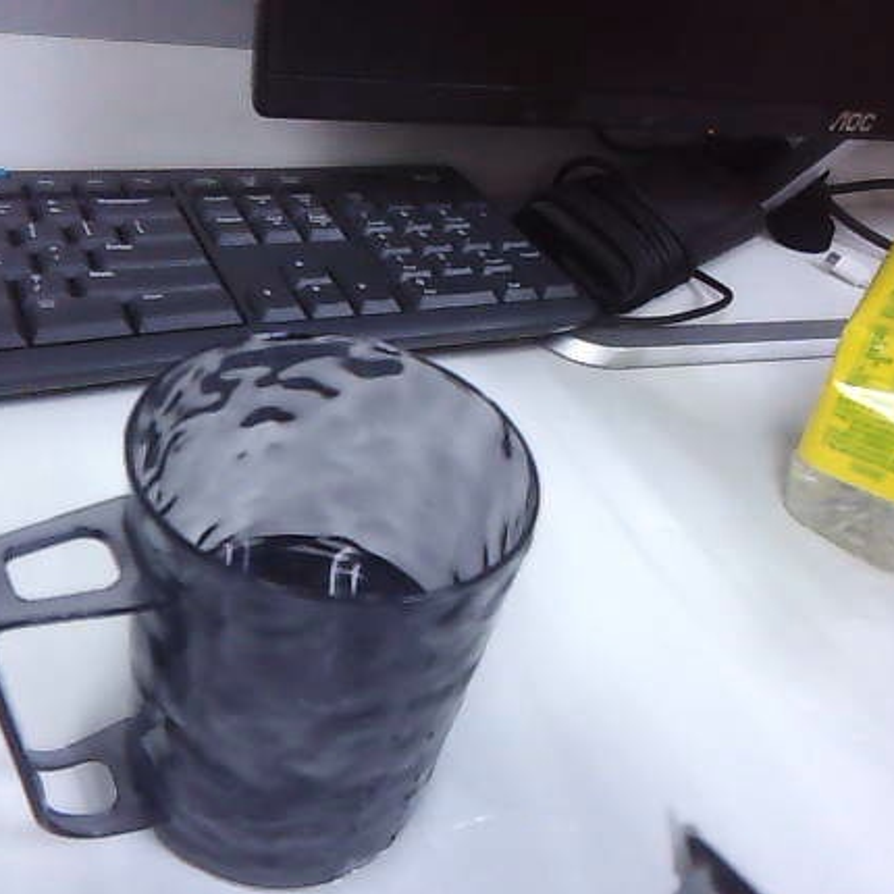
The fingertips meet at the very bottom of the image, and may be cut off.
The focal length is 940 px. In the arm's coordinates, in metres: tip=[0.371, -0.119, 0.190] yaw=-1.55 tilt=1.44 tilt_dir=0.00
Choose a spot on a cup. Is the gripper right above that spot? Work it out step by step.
Cup: at (317, 624)
Spot straight below the gripper: below the image
Gap right in the image ≈ -0.002 m
Gap up in the image ≈ 0.053 m
Image right, in the arm's axes = (cos(yaw), sin(yaw)) = (cos(-1.55), sin(-1.55)) = (0.021, -1.000)
Image up, in the arm's axes = (-sin(yaw), cos(yaw)) = (1.000, 0.021)
Move = gap right × image right + gap up × image up = -0.002 × (0.021, -1.000) + 0.053 × (1.000, 0.021) = (0.053, 0.003) m
New position = tip + move = (0.371, -0.119) + (0.053, 0.003) = (0.424, -0.116) m
Length of the move = √(0.053² + 0.003²) = 0.053 m
Lined up (within 0.02 m)? 0.053 ≥ 0.02, so no
